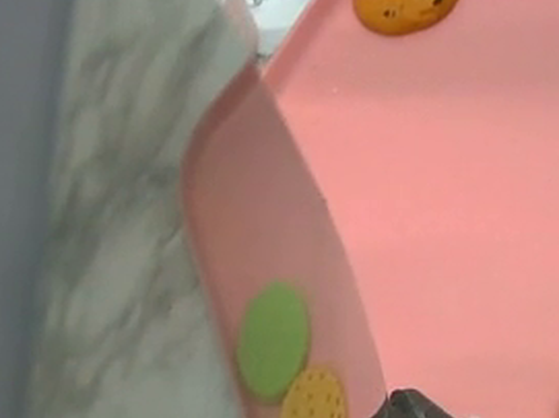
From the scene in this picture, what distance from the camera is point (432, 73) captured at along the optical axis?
1.079 feet

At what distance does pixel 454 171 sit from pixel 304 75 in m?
0.078

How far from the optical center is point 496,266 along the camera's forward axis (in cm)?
28.6

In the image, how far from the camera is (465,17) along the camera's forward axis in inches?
13.24

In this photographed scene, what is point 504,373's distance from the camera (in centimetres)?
26.9

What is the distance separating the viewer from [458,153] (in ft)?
1.017

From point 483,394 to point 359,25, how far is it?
6.43 inches

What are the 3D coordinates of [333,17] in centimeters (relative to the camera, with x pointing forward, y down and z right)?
(35.3, -8.0, 2.2)

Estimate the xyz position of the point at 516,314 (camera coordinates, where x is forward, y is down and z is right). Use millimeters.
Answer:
(277, 36, 81)

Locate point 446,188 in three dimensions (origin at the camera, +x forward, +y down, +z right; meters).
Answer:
(0.305, -0.007, 0.062)

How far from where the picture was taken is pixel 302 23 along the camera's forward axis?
1.131ft

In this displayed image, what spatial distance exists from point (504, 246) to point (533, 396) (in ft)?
0.181

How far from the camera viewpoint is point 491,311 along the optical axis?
0.916ft

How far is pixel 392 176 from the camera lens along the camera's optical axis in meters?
0.313

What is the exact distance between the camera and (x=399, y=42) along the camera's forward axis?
339mm
